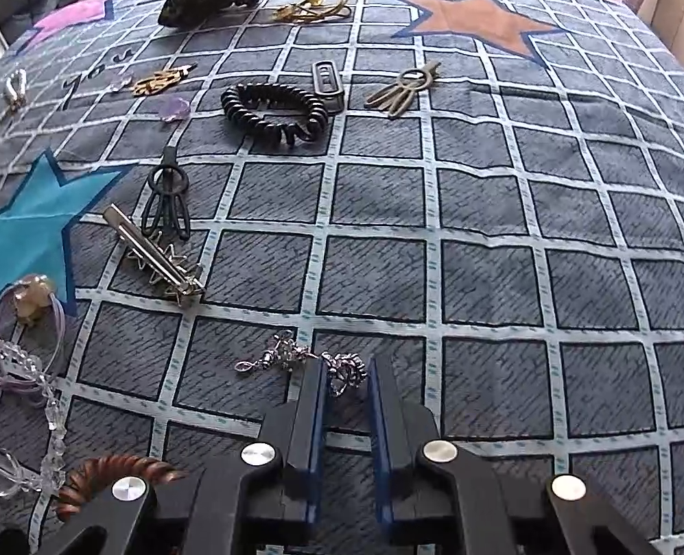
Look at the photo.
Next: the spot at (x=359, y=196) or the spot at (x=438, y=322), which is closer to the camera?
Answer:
the spot at (x=438, y=322)
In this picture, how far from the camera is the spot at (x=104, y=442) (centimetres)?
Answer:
~12.1 centimetres
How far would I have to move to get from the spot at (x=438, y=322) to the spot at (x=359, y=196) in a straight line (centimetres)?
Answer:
~6.3 centimetres
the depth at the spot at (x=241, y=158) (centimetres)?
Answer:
~18.9 centimetres
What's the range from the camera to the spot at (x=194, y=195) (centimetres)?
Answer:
~17.9 centimetres
